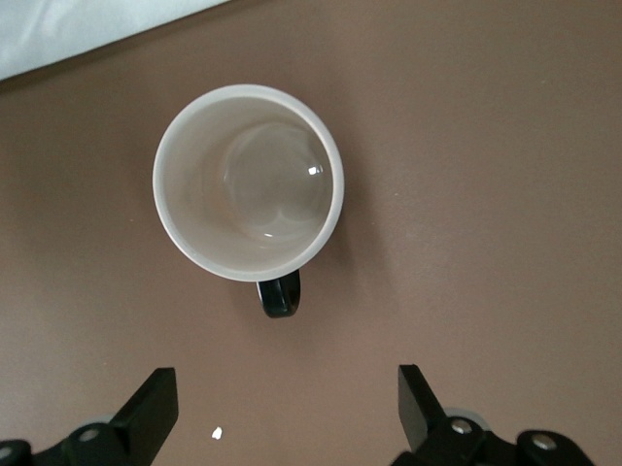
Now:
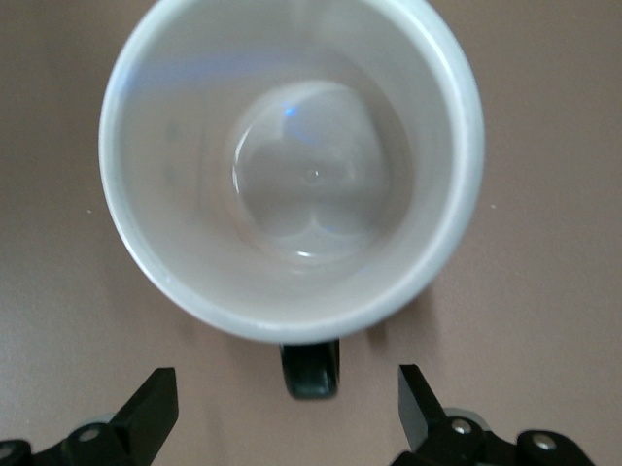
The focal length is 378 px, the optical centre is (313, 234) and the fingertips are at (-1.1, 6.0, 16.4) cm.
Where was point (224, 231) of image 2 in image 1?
[223, 226]
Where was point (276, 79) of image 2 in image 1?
[244, 126]
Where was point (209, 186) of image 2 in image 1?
[210, 199]
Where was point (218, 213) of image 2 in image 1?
[217, 215]
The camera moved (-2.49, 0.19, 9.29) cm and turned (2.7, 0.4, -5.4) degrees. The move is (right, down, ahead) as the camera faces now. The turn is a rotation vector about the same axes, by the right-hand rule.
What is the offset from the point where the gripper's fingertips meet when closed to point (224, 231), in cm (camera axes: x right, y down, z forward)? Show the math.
Same point in image 1: (223, 226)
Lens distortion: small
Corrected for the turn = (223, 226) rotated by (-2.7, -0.4, 5.4) degrees = (221, 235)
Shift in y = 235 - 231 = 4 px, too small to triangulate
Depth by eye ≈ 16.0 cm
Right of the camera = (x - centre x) * depth / focal length = (224 - 313) * 16.0 / 378 = -3.8 cm
Down from the camera = (y - centre y) * depth / focal length = (231 - 234) * 16.0 / 378 = -0.1 cm
Offset = (right, down, depth) - fingertips = (-3.8, -0.1, 16.0) - (-1.1, 6.0, 16.4) = (-2.7, -6.1, -0.4) cm
Between the fingers? no
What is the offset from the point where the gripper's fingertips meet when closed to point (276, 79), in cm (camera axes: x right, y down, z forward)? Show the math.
Same point in image 1: (244, 126)
Lens distortion: small
Corrected for the turn = (244, 126) rotated by (-2.7, -0.4, 5.4) degrees = (252, 139)
Shift in y = 139 - 79 = 60 px
Pixels from centre = 139 - 234 = -95 px
Depth = (focal length * move down - pixels from centre * move ahead) / shift = (378 * 0.19 - (-95) * 9.29) / 60 = (71.82 - (-882.55)) / 60 = 954.37 / 60 = 15.9 cm
Right of the camera = (x - centre x) * depth / focal length = (276 - 313) * 15.9 / 378 = -1.6 cm
Down from the camera = (y - centre y) * depth / focal length = (79 - 234) * 15.9 / 378 = -6.5 cm
Offset = (right, down, depth) - fingertips = (-1.6, -6.5, 15.9) - (-1.1, 6.0, 16.4) = (-0.5, -12.5, -0.5) cm
Between the fingers? no
